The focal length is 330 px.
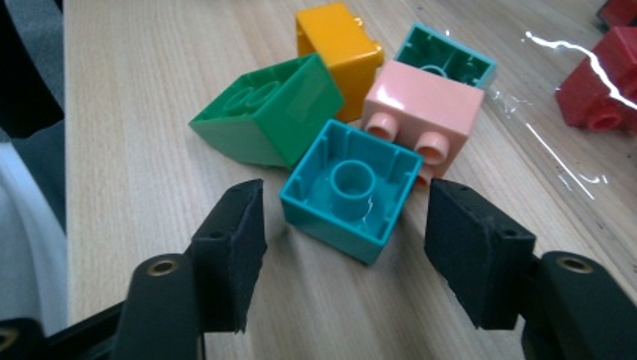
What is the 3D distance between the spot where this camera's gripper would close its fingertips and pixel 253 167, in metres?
0.04

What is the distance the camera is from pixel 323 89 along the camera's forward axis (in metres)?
0.10

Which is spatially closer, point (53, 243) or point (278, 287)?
point (278, 287)

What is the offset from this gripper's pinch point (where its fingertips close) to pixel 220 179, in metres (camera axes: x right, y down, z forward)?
(-0.045, -0.007, 0.009)

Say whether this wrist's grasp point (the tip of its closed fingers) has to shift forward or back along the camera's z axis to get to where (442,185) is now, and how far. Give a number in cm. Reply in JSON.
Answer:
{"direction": "back", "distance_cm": 2.5}

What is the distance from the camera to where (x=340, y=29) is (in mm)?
113

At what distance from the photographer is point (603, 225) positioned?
11.1 cm

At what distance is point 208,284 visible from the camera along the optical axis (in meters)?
0.07

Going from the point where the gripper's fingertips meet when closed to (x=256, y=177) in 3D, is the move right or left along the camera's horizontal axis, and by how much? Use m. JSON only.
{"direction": "left", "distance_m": 0.032}

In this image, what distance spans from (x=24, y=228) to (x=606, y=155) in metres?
0.26

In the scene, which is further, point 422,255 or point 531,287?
point 422,255

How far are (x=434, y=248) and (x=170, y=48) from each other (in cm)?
14.7

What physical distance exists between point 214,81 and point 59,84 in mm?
942

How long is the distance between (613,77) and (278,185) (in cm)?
12.3

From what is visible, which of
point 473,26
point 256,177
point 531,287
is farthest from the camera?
point 473,26

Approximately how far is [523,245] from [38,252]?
0.657 ft

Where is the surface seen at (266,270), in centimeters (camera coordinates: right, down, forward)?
(-1.7, 2.9, 10.5)

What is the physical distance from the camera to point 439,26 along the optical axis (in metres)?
0.16

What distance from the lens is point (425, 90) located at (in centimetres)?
9.8

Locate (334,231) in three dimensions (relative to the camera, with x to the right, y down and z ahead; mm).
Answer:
(5, 15, 93)

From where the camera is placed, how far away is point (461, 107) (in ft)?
0.31

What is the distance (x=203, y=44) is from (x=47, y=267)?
131 mm

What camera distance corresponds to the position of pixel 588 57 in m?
0.12

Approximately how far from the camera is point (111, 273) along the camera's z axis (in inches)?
4.12

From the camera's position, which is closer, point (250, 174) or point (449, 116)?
point (449, 116)

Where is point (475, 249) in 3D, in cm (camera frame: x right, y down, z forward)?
(3.4, 1.5, 7.0)

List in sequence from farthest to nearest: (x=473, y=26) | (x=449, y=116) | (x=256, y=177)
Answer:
(x=473, y=26) → (x=256, y=177) → (x=449, y=116)
